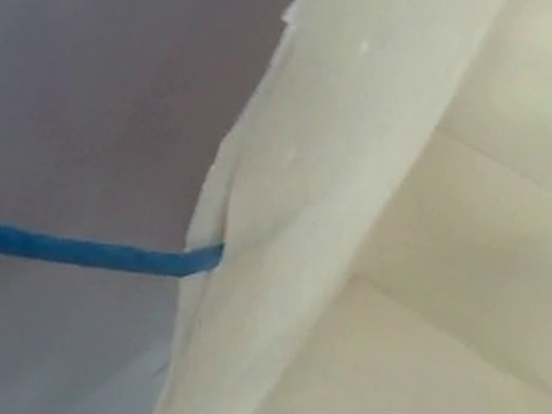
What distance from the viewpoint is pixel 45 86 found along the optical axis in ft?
0.554

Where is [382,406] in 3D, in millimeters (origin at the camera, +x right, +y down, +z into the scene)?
(47, 88, 346)

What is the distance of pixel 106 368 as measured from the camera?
30.0 cm

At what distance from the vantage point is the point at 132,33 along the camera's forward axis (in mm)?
187

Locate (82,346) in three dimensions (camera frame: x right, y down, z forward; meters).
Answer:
(-0.067, 0.048, 0.267)

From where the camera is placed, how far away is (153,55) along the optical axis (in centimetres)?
19.9

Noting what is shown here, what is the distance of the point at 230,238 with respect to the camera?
0.526ft

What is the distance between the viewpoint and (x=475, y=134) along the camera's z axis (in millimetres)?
403

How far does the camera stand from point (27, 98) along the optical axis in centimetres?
16.6

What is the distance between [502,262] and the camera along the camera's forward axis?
410mm

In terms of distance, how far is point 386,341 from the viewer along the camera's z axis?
39.7cm
